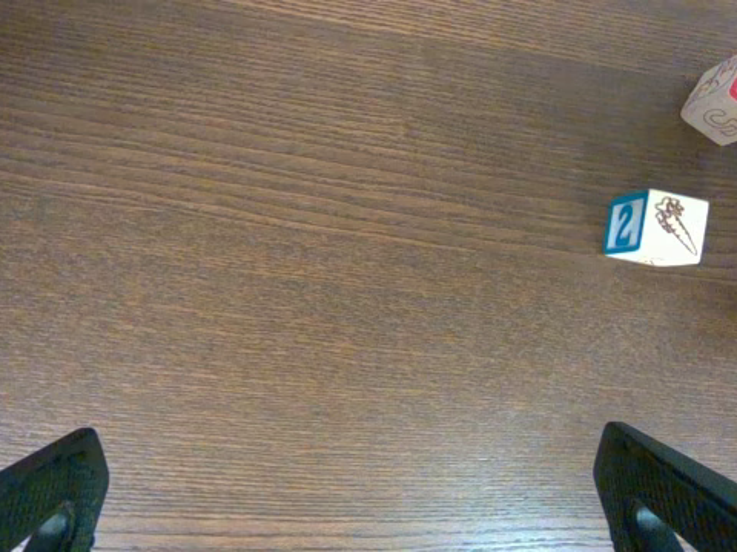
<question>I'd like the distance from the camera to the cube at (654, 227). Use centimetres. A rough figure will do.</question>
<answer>23 centimetres.</answer>
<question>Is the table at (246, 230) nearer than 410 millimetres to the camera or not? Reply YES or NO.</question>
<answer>YES.</answer>
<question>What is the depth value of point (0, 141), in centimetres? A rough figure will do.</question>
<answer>22 centimetres.</answer>
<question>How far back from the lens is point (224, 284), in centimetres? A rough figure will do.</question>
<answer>24 centimetres.</answer>
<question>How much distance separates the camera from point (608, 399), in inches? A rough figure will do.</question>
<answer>10 inches.</answer>
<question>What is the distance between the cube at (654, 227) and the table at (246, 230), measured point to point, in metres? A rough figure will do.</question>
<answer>0.19 metres.</answer>
